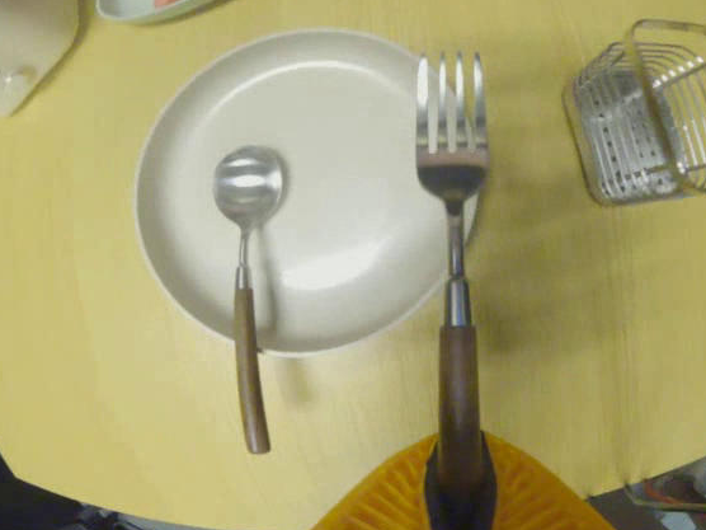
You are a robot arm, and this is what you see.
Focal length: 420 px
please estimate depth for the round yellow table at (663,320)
About 222 millimetres.
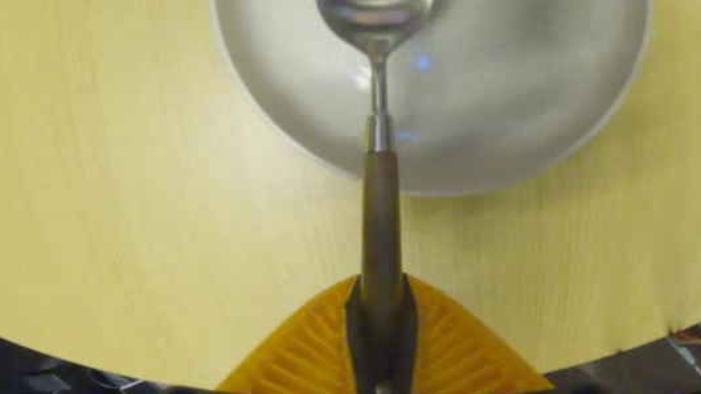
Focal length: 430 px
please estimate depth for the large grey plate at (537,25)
About 176 millimetres.
